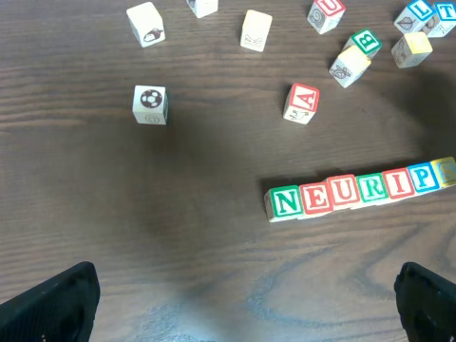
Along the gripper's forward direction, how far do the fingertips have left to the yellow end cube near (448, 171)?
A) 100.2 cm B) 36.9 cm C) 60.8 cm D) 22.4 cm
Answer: D
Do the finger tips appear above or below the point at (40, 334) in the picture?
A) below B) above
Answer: B
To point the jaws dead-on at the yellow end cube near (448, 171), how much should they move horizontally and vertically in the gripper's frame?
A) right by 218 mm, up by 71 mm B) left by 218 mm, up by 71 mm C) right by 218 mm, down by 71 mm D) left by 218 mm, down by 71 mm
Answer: C
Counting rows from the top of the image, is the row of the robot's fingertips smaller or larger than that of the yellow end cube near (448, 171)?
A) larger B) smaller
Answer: A
